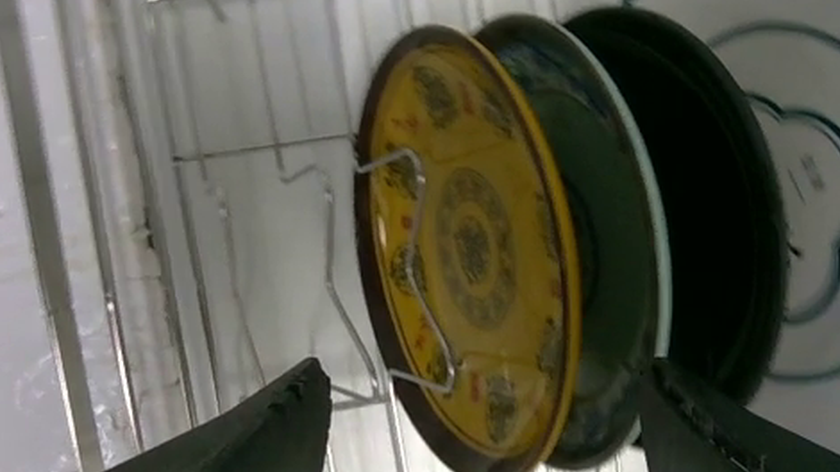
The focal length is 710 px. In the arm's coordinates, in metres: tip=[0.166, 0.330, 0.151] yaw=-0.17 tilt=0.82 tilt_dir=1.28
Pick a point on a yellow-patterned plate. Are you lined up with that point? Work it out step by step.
Yellow-patterned plate: pixel (495, 252)
Where the gripper would land if lowered straight down: (445, 321)
Gap right in the picture ~ 0.014 m
Gap up in the picture ~ 0.026 m
Picture right, in the arm's axes = (cos(yaw), sin(yaw)) = (cos(-0.17), sin(-0.17)) = (0.986, -0.169)
Picture up, in the arm's axes = (-sin(yaw), cos(yaw)) = (0.169, 0.986)
Move = gap right * picture right + gap up * picture up = 0.014 * (0.986, -0.169) + 0.026 * (0.169, 0.986) = (0.018, 0.023) m
New position = tip + move = (0.166, 0.330) + (0.018, 0.023) = (0.184, 0.353) m
Distance to move = sqrt(0.018**2 + 0.023**2) = 0.029 m
Lined up (within 0.02 m)? 0.029 >= 0.02, so no
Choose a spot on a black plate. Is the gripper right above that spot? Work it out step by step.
Black plate: pixel (699, 126)
Where the gripper would land if lowered straight down: (445, 321)
Gap right in the picture ~ 0.069 m
Gap up in the picture ~ 0.061 m
Picture right, in the arm's axes = (cos(yaw), sin(yaw)) = (cos(-0.17), sin(-0.17)) = (0.986, -0.169)
Picture up, in the arm's axes = (-sin(yaw), cos(yaw)) = (0.169, 0.986)
Move = gap right * picture right + gap up * picture up = 0.069 * (0.986, -0.169) + 0.061 * (0.169, 0.986) = (0.078, 0.048) m
New position = tip + move = (0.166, 0.330) + (0.078, 0.048) = (0.244, 0.378) m
Distance to move = sqrt(0.078**2 + 0.048**2) = 0.092 m
Lined up (within 0.02 m)? 0.092 >= 0.02, so no
